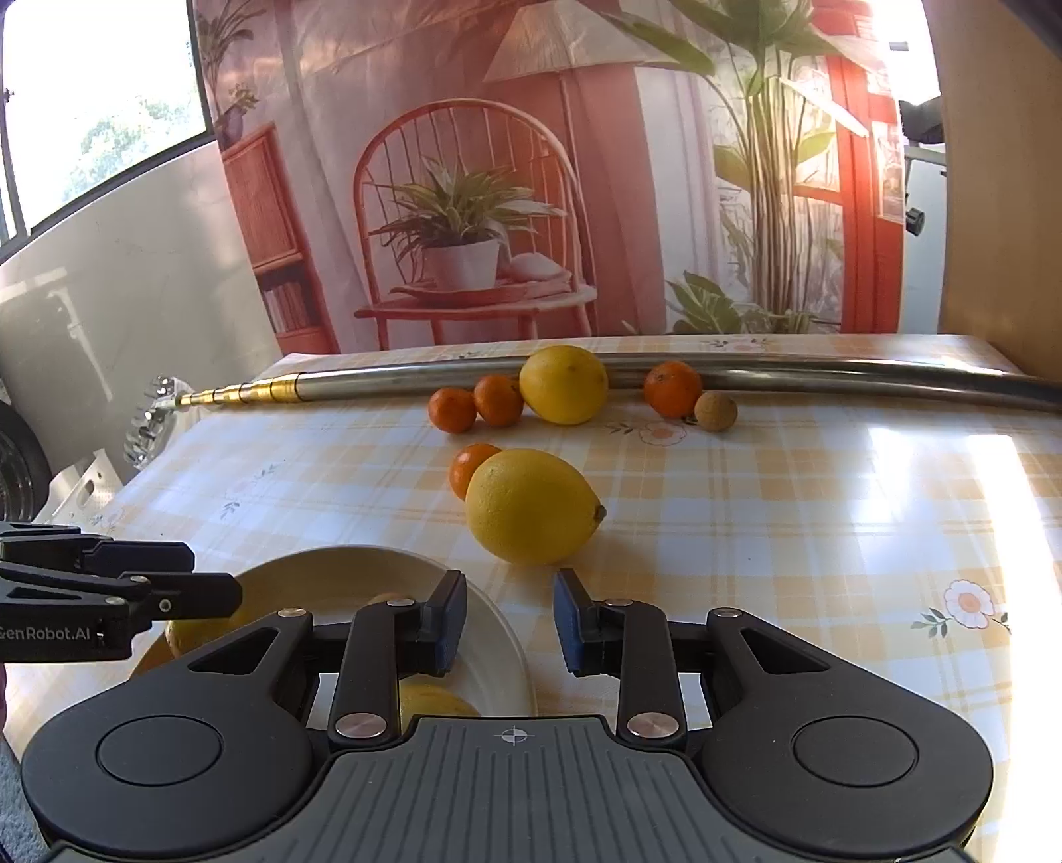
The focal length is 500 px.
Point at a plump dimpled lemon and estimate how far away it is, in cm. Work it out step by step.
Position in the image: (532, 508)
Edge pixels: (484, 462), (573, 552)
Size in pixels = √((573 − 484)² + (552 − 462)²) = 127 px
True size ≈ 5.8 cm
Distance = focal length × true size ÷ size in pixels = 500 × 5.8 ÷ 127 = 22.8 cm
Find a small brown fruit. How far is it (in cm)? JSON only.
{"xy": [717, 411], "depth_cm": 29.2}
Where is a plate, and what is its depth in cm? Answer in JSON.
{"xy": [330, 582], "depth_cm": 23.1}
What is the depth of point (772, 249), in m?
0.597
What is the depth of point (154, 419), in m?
0.583
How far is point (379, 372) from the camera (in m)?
0.435
